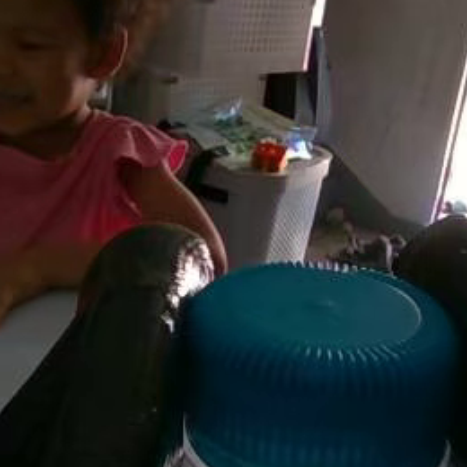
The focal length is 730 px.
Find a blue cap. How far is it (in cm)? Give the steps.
Position in the image: (324, 367)
Edge pixels: (193, 377), (449, 398)
Size in pixels = √((449 - 193)² + (398 - 377)²) = 257 px
Actual size ≈ 2.5 cm
Depth = focal length · actual size / size in pixels = 730 · 2.5 / 257 = 7.1 cm
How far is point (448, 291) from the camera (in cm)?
8.0
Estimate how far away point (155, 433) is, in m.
0.061
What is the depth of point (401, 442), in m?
0.068
